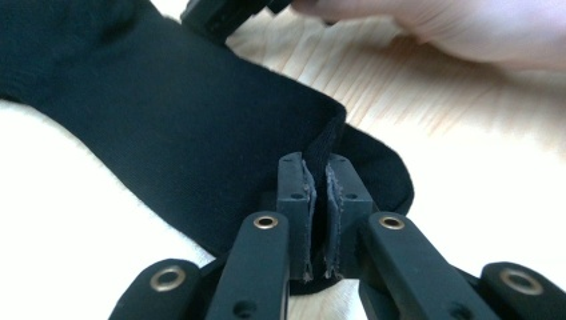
How far does the spot at pixel (x=447, y=64) lie from the point of view of this shot, in cm? Just the number.
16.7
Estimate the distance from the camera to the spot at pixel (x=357, y=158). I need it in cm. Just the number.
12.2
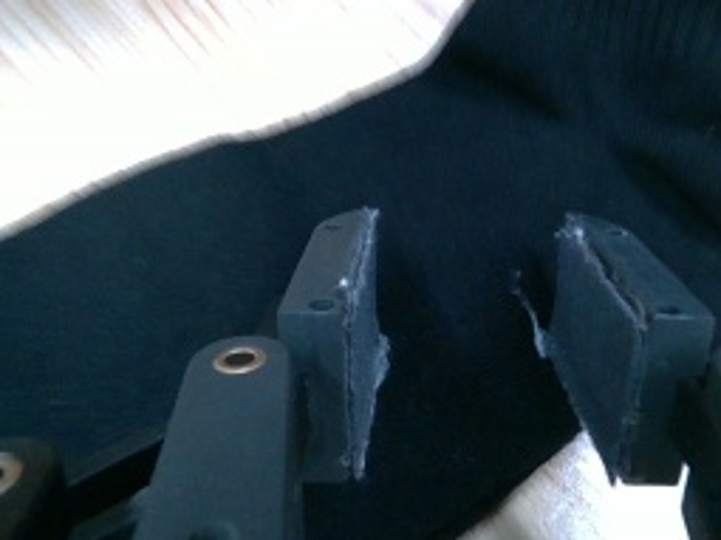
How far does the spot at pixel (x=230, y=32) lie from the point of view of this shot, in cm? Just the number.
14.9
Estimate the distance from the camera to the spot at pixel (x=69, y=154). I need it in cm. Just the number.
13.6
